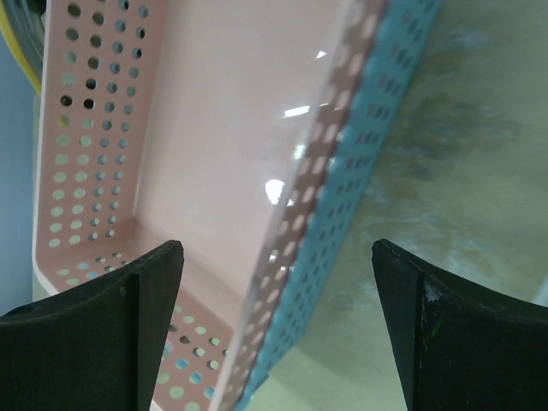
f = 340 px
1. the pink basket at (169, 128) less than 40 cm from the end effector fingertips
yes
